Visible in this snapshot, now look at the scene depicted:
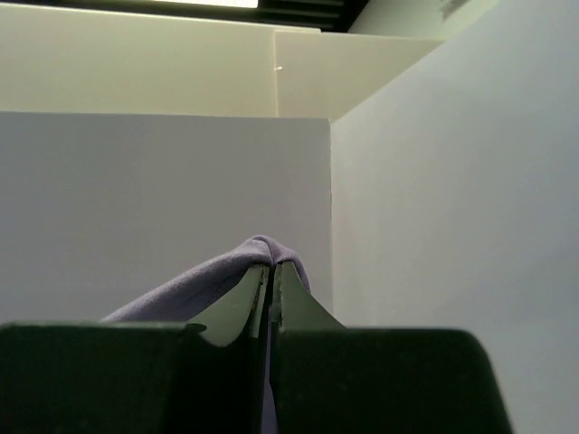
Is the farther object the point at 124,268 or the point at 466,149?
the point at 124,268

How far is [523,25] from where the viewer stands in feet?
1.19

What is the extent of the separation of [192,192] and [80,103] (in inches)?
20.12

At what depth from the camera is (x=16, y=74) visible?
3.231 ft

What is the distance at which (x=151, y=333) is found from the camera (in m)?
0.03

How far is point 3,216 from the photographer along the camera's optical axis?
0.75 metres

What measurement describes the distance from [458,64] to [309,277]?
573 mm

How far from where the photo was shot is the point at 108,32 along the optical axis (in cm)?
103.0

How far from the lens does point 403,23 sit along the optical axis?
2.27m

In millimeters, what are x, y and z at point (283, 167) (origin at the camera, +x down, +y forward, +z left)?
(-132, 859, 15)

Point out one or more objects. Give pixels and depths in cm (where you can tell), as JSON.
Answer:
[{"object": "plain white back wall", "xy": [155, 190], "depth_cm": 80.6}, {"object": "plain lavender-purple cloth t-shirt", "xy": [206, 278], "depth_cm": 13.9}, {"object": "white side wall", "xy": [452, 200], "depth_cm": 47.0}, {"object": "bright strip light", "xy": [218, 3]}, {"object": "cream-coloured panel", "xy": [137, 63], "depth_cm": 104.6}]

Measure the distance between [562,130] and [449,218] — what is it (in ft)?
0.57

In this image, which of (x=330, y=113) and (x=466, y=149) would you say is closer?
(x=466, y=149)

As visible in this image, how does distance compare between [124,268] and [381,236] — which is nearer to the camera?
[381,236]

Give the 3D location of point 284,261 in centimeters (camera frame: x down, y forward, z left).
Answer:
(1.4, 13.1, 0.2)

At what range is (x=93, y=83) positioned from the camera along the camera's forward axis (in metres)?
1.02

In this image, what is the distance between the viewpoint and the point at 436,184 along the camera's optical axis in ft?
1.65

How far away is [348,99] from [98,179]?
0.77 m
